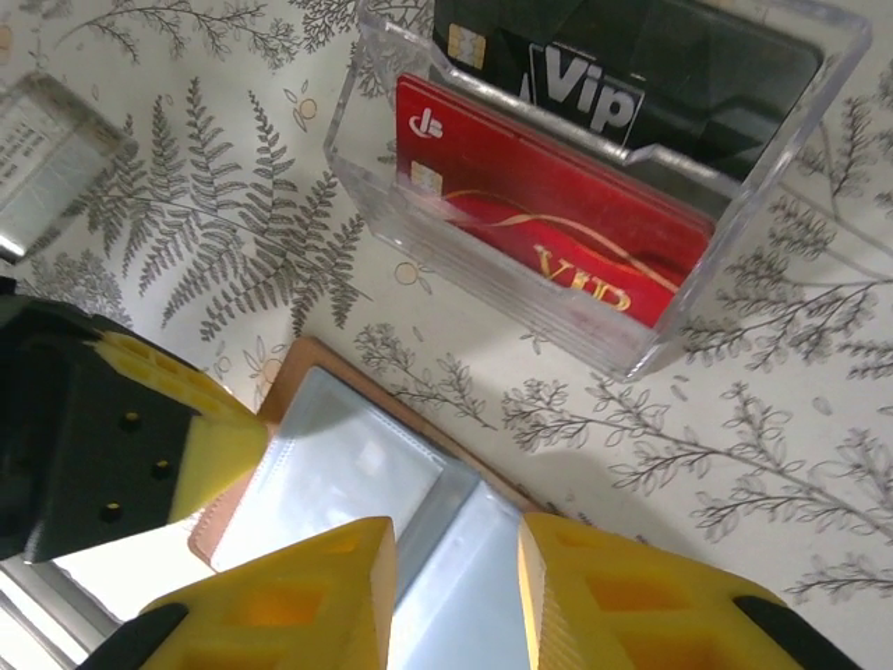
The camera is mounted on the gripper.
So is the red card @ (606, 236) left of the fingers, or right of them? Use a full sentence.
The red card @ (606, 236) is positioned to the gripper's right.

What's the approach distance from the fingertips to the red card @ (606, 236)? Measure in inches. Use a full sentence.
The forward offset of the red card @ (606, 236) from the gripper's fingertips along the approach axis is 2.3in.

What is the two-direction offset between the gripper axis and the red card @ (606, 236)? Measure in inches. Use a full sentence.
To center the red card @ (606, 236) on the tool axis, the gripper moves 1.5in right and 1.5in up.

